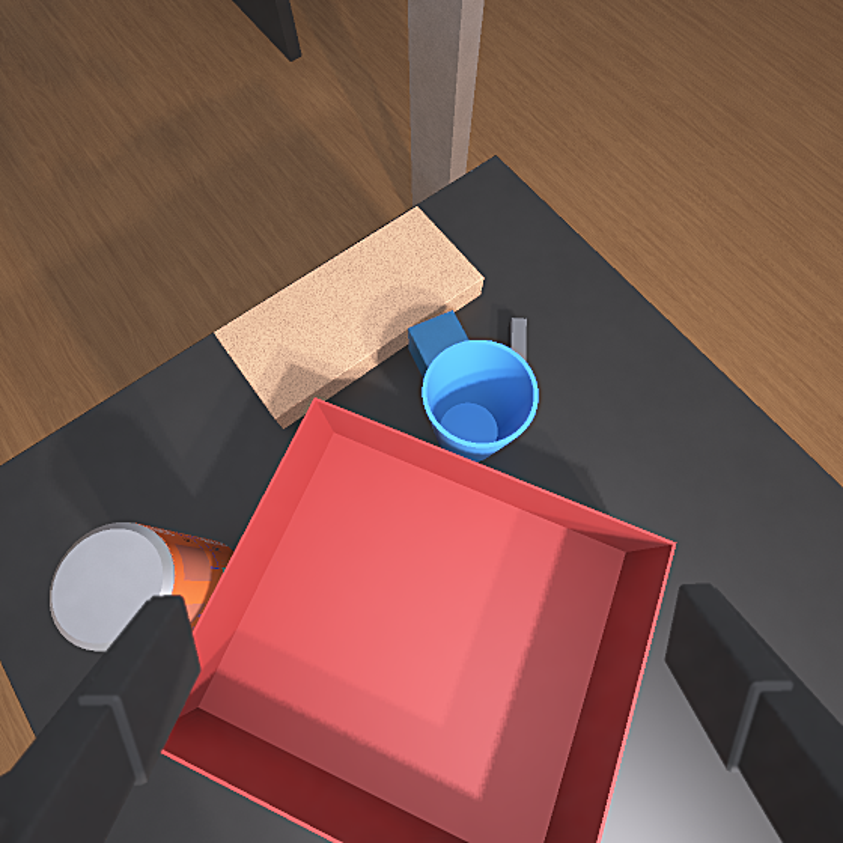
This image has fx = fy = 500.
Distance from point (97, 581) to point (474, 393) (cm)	28.0
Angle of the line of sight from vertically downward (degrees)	18
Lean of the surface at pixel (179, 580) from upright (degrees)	2
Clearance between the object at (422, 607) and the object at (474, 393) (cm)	0.6
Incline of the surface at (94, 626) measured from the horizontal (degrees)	0
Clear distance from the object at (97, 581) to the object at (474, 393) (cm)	16.8
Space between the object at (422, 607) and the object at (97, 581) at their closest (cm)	0.5
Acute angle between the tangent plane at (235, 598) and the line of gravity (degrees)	0
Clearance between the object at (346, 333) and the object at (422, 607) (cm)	2.6
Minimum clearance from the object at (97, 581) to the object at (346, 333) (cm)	10.1
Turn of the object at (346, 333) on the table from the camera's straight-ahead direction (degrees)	52
